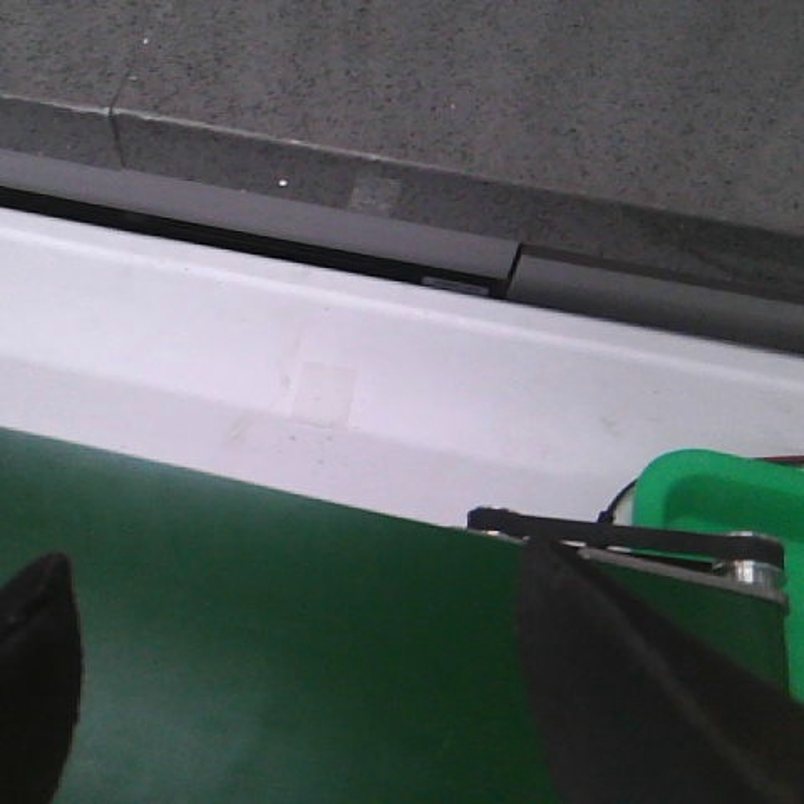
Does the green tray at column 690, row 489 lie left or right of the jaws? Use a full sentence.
The lateral correction needed for the green tray at column 690, row 489 is to the right.

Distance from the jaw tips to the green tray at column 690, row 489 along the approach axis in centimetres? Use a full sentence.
The along-axis distance from the fingertips to the green tray at column 690, row 489 works out to 24.6 cm.

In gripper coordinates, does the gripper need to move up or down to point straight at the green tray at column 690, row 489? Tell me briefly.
Move down.

